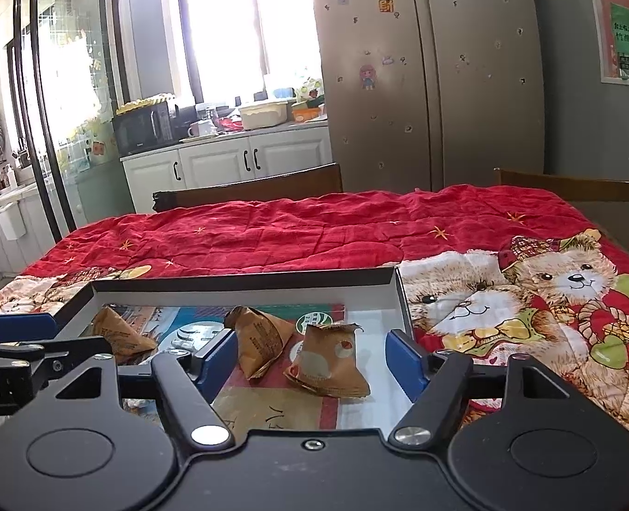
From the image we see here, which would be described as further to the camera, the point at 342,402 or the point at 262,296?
the point at 262,296

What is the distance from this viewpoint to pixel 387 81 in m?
1.17

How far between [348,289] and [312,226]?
0.656ft

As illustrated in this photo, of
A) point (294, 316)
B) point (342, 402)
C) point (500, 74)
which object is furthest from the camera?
point (500, 74)

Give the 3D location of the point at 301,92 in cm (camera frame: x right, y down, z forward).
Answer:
(-7.3, -90.2, 177.3)

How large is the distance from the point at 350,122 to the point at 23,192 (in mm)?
2484

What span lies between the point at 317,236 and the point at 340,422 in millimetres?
279

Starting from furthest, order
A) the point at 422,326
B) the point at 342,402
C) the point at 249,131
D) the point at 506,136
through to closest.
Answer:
the point at 249,131
the point at 506,136
the point at 422,326
the point at 342,402

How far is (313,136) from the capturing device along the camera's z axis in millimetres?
1660

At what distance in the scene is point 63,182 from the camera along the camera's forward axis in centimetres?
157.9

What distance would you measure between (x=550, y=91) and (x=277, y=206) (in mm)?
1299

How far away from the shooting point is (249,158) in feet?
5.79

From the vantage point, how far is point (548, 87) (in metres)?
1.06

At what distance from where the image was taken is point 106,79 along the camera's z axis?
5.958ft

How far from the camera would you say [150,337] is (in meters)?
0.28

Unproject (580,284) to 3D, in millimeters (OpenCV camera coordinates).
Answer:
(257, 29, 260)

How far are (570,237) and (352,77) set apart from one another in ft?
3.55

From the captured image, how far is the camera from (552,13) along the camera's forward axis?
2.817 feet

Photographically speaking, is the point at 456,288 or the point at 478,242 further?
the point at 478,242

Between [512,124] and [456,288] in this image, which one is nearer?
[456,288]

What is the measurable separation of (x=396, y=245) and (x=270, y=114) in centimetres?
157.5

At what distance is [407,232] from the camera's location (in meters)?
0.41

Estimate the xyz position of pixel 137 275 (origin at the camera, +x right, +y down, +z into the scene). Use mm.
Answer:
(-231, 26, 410)
